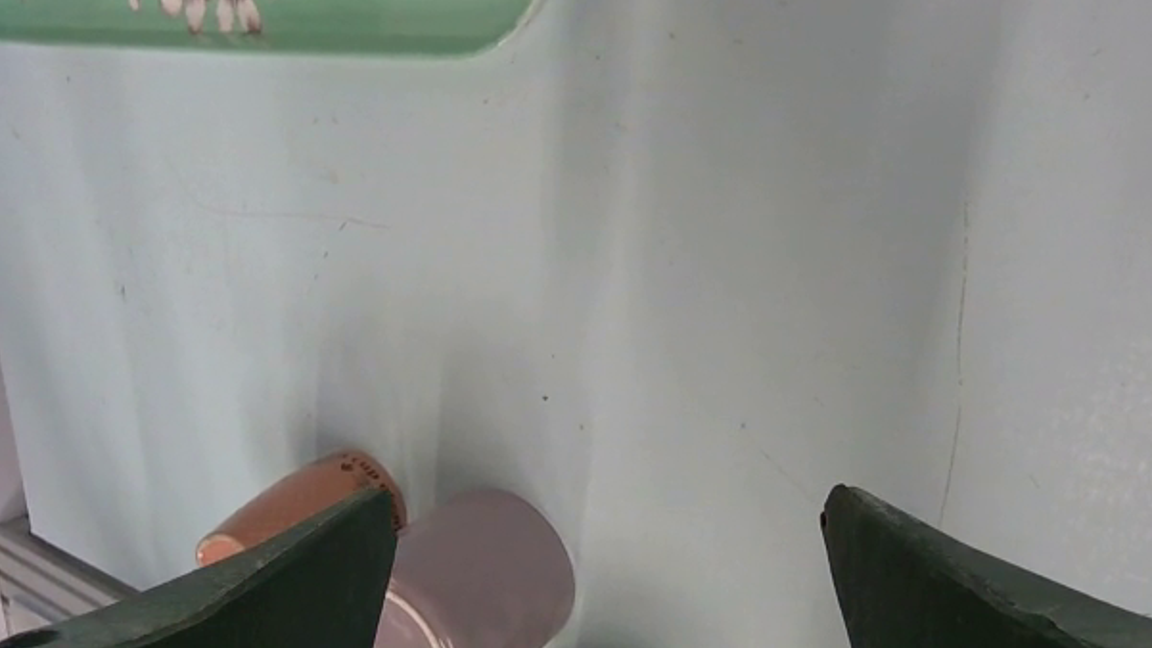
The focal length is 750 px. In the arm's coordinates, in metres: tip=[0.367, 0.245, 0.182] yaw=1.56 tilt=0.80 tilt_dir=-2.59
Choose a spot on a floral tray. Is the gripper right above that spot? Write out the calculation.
Floral tray: pixel (326, 2)
Going straight down, the gripper lands at: (816, 373)
Gap right in the image ~ -0.229 m
Gap up in the image ~ 0.159 m
Image right, in the arm's axes = (cos(yaw), sin(yaw)) = (cos(1.56), sin(1.56)) = (0.011, 1.000)
Image up, in the arm's axes = (-sin(yaw), cos(yaw)) = (-1.000, 0.011)
Move = gap right * image right + gap up * image up = -0.229 * (0.011, 1.000) + 0.159 * (-1.000, 0.011) = (-0.162, -0.227) m
Goal = tip + move = (0.367, 0.245) + (-0.162, -0.227) = (0.205, 0.018) m
Length of the move = sqrt((-0.162)**2 + (-0.227)**2) = 0.279 m
Lined up (within 0.02 m)? 0.279 >= 0.02, so no
